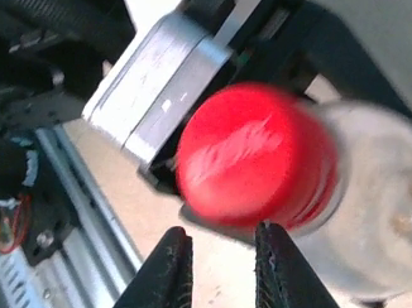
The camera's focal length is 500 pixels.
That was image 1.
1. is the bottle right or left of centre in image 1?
right
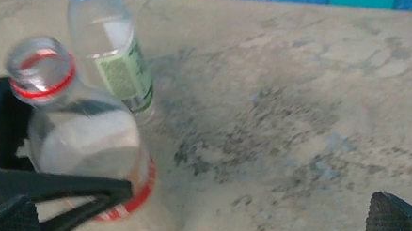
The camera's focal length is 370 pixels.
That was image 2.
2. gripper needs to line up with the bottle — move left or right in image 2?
left
